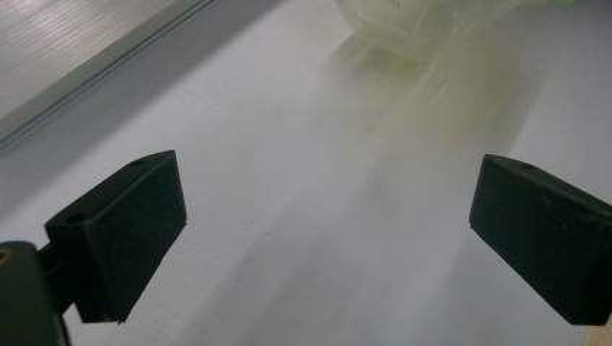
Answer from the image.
Give the 3D distance separating point (367, 170) and point (335, 101). [centimeters] 4.7
How much is the distance from point (469, 192) to point (280, 248)? [centimeters] 9.4
Which one is deeper in the image, point (280, 248) or point (136, 264)? point (280, 248)
Depth to point (335, 101), please. [centimeters] 17.8
Depth check: is point (367, 170) in front of point (162, 88) from the camera's point of view? Yes
Distance from point (529, 277) to point (162, 88)? [centimeters] 19.3
